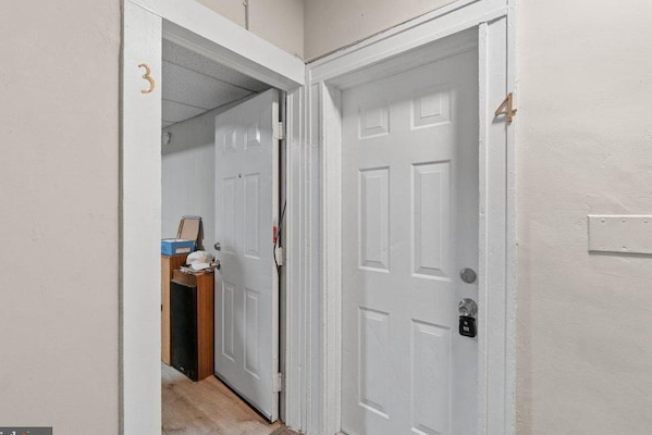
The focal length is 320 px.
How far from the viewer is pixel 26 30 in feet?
2.75

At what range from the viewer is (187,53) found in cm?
170

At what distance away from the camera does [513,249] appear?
110cm

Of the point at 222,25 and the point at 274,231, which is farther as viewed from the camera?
the point at 274,231

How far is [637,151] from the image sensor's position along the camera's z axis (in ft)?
3.03

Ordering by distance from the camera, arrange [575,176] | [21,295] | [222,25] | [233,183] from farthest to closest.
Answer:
1. [233,183]
2. [222,25]
3. [575,176]
4. [21,295]

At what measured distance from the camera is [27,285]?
84cm

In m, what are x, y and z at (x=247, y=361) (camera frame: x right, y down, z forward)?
(-0.50, 0.91, 2.02)

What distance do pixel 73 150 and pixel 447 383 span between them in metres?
1.61

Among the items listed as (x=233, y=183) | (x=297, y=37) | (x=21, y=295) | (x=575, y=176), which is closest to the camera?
(x=21, y=295)

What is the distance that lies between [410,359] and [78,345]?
4.18ft

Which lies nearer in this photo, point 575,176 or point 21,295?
point 21,295

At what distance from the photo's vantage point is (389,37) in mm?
1394

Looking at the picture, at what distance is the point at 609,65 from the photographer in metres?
0.96

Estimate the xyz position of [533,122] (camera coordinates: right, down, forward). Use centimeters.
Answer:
(70, -32, 108)

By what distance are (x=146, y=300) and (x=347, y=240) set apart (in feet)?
3.18

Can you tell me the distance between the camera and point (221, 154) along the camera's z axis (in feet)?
7.51

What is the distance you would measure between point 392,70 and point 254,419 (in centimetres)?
205

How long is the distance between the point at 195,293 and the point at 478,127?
2070mm

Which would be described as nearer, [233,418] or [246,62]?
[246,62]

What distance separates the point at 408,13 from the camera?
1.35 meters

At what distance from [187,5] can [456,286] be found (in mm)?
1503

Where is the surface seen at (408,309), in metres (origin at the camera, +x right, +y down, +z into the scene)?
(0.38, 0.43, 1.48)
